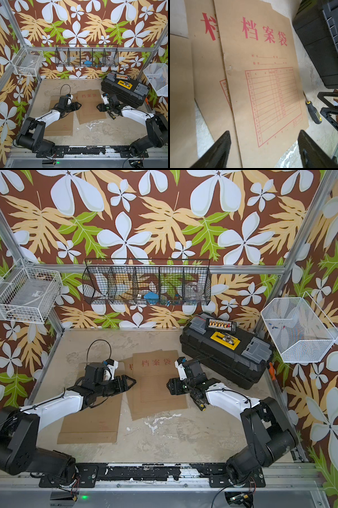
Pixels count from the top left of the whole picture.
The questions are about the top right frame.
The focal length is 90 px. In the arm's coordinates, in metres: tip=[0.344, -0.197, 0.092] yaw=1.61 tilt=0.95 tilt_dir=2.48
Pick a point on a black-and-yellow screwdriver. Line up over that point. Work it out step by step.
Black-and-yellow screwdriver: at (313, 113)
Where the gripper would land: (232, 123)
Gap right in the picture ≈ 0.288 m
Gap up in the picture ≈ -0.005 m, ignoring height (the point only appears above the landing spot because of the viewpoint)
Picture right, in the arm's axes = (cos(yaw), sin(yaw)) = (cos(1.61), sin(1.61)) = (-0.039, 0.999)
Picture up, in the arm's axes = (-sin(yaw), cos(yaw)) = (-0.999, -0.039)
Move = gap right × picture right + gap up × picture up = 0.288 × (-0.039, 0.999) + (-0.005) × (-0.999, -0.039) = (-0.006, 0.288) m
New position = tip + move = (0.344, -0.197) + (-0.006, 0.288) = (0.338, 0.091) m
Length of the move = √((-0.006)² + 0.288²) = 0.288 m
Lined up to begin with (within 0.02 m)? 0.288 ≥ 0.02, so no
